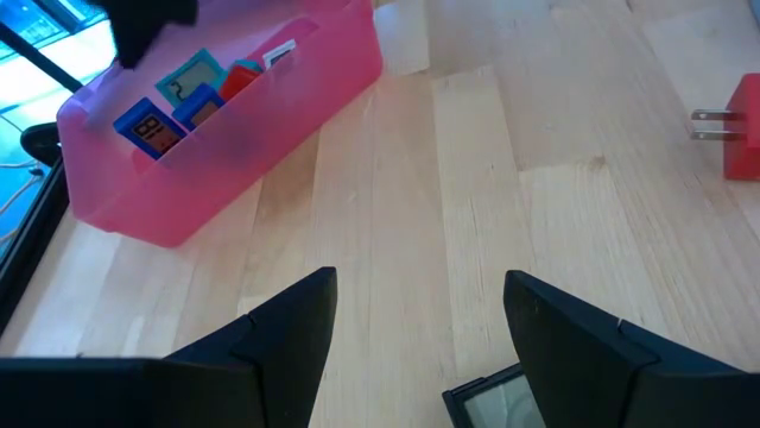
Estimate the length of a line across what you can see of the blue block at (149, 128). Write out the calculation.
Physical size ~ 3.3 cm
Opposite edges: (135, 143), (164, 113)
Size in the image = sqrt((164 - 135)**2 + (143 - 113)**2) = 42 px
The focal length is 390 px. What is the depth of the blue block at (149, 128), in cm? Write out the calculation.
Depth = focal length * physical size / size in the image = 390 * 3.3 / 42 = 30.6 cm
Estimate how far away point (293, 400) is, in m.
0.074
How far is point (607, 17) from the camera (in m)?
0.265
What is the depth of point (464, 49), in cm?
29.9
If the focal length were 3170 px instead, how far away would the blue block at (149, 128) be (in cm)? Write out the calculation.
Depth = focal length * physical size / size in the image = 3170 * 3.3 / 42 = 249.1 cm
